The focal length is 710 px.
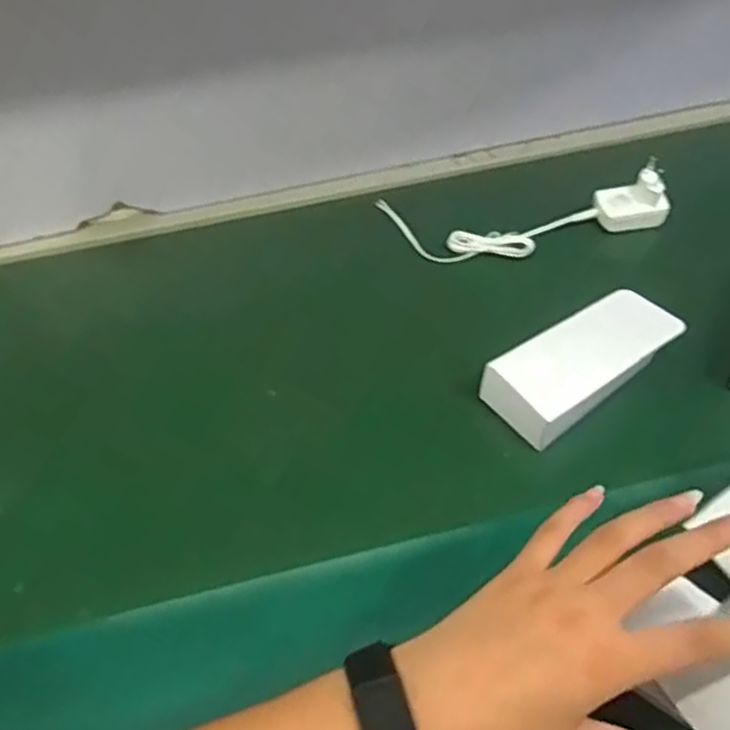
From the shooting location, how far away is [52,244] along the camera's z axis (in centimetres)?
72.4

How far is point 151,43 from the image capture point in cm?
67.6

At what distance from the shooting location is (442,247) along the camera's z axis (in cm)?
66.3

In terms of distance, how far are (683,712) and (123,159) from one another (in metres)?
0.68

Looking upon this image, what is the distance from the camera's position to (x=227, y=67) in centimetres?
72.0

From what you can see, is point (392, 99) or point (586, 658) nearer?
point (586, 658)

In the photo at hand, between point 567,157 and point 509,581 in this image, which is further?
point 567,157

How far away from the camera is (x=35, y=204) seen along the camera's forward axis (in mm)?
719

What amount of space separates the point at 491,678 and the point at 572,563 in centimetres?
6.3

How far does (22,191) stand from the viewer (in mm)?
703

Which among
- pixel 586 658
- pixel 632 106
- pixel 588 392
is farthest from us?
pixel 632 106

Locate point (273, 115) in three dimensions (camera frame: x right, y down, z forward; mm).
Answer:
(-99, -269, 766)

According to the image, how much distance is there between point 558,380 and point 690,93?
50.9cm

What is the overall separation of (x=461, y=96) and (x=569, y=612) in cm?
63.0

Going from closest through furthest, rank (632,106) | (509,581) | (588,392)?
(509,581) → (588,392) → (632,106)

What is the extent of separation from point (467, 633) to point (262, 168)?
611mm

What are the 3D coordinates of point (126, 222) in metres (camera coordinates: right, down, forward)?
(-0.243, -0.145, 0.722)

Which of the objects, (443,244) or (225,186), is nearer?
(443,244)

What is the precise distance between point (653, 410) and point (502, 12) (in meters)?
0.47

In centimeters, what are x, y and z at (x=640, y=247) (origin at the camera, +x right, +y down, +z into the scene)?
(26.2, -11.1, 67.5)

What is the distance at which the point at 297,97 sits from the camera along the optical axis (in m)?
0.76

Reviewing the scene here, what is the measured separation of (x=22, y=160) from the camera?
2.245ft

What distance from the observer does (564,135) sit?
0.80 meters
